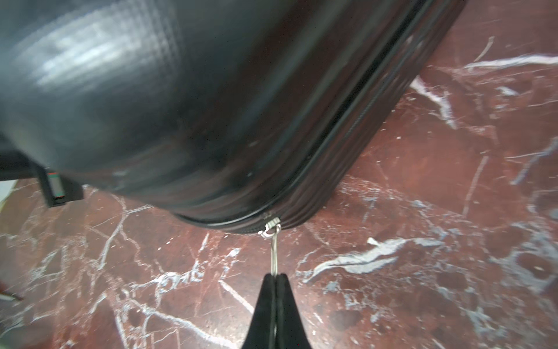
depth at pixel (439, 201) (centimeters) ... 18
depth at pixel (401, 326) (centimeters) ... 16
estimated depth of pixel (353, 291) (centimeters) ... 18
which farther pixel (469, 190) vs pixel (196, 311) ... pixel (196, 311)
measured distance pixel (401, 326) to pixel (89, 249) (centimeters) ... 43
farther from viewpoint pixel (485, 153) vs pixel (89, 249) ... pixel (89, 249)
